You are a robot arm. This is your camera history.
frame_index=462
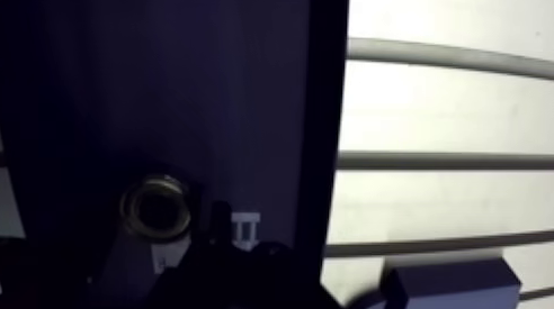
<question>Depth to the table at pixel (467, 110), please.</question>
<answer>18.5 cm.</answer>
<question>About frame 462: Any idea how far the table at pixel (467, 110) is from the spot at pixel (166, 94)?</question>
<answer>13.3 cm.</answer>
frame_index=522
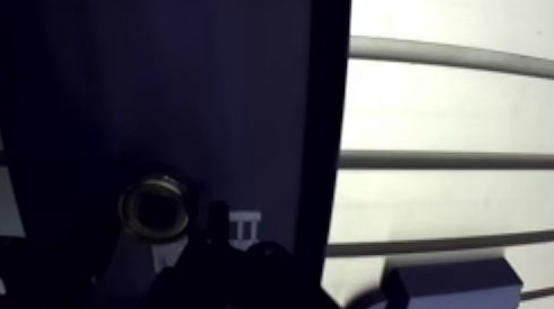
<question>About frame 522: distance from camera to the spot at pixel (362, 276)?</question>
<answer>21.8 cm.</answer>
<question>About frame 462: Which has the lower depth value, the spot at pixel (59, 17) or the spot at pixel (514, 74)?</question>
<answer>The spot at pixel (59, 17).</answer>
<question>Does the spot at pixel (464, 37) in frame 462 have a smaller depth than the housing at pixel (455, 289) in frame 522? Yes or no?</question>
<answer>Yes.</answer>
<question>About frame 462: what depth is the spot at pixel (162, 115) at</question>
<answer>16.7 cm.</answer>
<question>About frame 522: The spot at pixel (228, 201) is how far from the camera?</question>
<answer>18.4 cm.</answer>
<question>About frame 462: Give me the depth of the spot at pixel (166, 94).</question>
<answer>16.3 cm.</answer>
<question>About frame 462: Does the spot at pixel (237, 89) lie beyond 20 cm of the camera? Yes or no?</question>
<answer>No.</answer>
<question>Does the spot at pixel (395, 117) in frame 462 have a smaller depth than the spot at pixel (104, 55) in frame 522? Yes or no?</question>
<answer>No.</answer>
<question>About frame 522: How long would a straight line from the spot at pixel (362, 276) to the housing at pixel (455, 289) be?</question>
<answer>5.1 cm.</answer>
